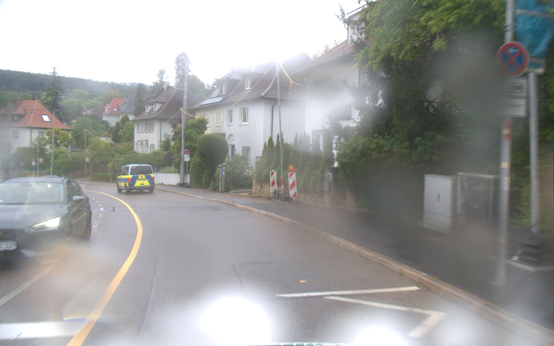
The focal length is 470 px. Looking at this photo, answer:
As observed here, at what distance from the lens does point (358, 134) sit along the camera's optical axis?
18.3m

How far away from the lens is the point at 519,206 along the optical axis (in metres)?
8.83

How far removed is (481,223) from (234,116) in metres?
29.3

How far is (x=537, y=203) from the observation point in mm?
7259

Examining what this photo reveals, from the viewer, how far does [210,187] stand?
33772mm

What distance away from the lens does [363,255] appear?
8543 mm

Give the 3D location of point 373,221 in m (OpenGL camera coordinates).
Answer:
(2.80, -1.49, -14.16)

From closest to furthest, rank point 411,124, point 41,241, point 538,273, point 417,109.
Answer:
1. point 538,273
2. point 41,241
3. point 417,109
4. point 411,124

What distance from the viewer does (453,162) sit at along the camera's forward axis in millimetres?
14163

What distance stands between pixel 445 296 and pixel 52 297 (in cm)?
521

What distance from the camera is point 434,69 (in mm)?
15216

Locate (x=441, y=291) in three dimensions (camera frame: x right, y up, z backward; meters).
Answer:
(2.06, -1.49, -5.99)

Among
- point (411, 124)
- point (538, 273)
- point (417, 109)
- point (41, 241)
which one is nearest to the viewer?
point (538, 273)

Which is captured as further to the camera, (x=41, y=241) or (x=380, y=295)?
(x=41, y=241)

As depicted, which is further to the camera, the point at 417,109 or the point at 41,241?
the point at 417,109

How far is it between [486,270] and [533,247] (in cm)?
72

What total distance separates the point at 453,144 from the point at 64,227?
1108 cm

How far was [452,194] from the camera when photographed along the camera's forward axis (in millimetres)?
10091

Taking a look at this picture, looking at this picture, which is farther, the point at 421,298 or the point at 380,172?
the point at 380,172

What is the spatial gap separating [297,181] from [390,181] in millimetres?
6161

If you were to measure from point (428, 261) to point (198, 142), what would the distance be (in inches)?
1232

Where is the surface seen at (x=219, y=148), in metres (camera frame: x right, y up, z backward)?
(-4.27, 1.46, -32.22)

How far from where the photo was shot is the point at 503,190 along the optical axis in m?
8.73
